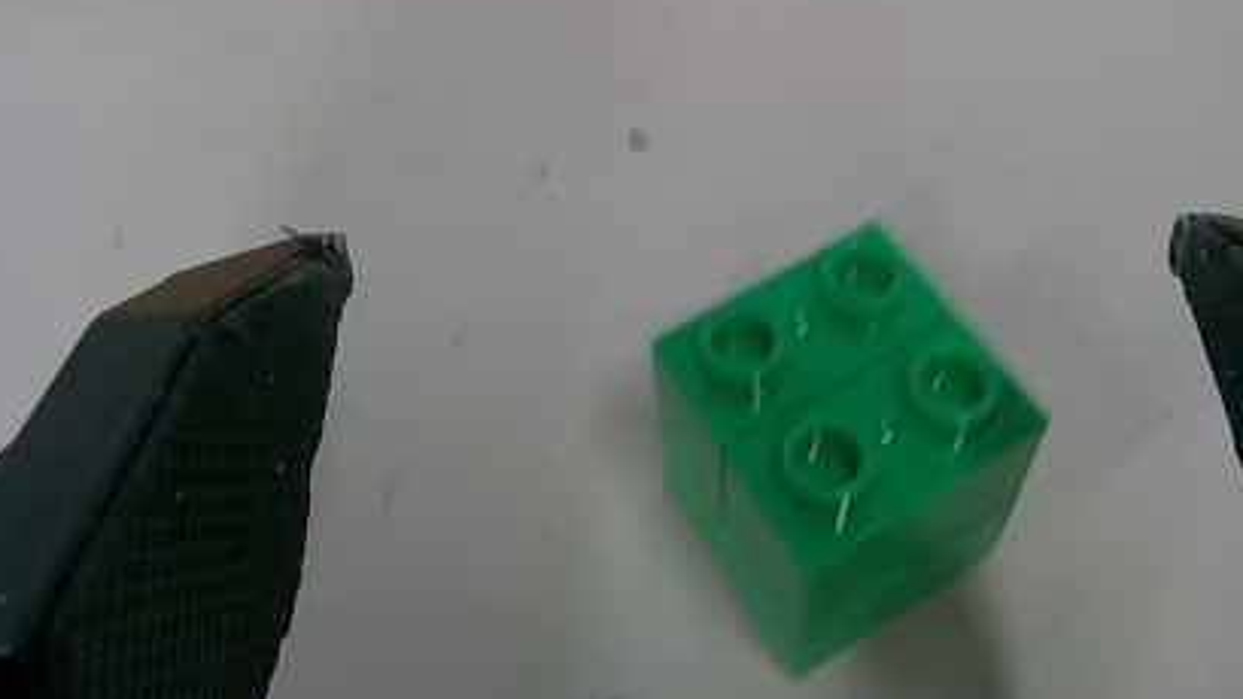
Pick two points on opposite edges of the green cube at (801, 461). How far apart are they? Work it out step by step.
Real size ≈ 3.9 cm
Endpoints: (698, 527), (983, 346)
Size in pixels = √((983 - 698)² + (527 - 346)²) = 338 px
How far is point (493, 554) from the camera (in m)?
0.143
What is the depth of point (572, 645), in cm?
13.7
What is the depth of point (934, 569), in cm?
13.4
